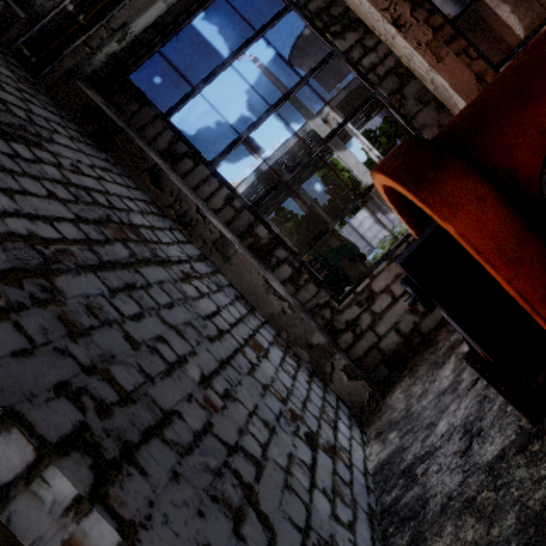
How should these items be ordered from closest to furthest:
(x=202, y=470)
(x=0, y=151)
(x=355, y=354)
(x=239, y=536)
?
(x=239, y=536), (x=202, y=470), (x=0, y=151), (x=355, y=354)

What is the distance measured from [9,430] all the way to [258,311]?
5504 mm

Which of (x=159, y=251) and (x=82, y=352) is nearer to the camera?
(x=82, y=352)

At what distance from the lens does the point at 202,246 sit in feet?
26.7

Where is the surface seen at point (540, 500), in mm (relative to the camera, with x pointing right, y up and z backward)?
(1718, -1445, -3452)

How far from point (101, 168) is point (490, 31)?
23.1 ft

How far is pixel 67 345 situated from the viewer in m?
3.44

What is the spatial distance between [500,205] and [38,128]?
5.01 metres

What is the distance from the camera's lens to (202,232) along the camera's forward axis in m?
8.13

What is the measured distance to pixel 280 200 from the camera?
38.9 m

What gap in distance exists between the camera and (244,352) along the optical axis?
604 cm

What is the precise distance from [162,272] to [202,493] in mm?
2959

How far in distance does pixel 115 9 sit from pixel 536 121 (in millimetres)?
6377

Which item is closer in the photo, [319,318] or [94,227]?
[94,227]

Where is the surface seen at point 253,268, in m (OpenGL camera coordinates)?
(-0.22, 0.11, -8.06)

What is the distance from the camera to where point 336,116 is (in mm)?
26276

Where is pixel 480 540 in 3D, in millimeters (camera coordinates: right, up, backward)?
(1398, -1754, -3694)

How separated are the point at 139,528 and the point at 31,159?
12.5ft

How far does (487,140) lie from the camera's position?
431cm

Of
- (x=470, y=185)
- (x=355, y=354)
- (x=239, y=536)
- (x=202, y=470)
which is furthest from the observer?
(x=355, y=354)

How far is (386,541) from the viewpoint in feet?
15.8

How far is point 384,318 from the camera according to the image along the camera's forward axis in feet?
28.3

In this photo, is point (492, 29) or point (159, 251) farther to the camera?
point (492, 29)
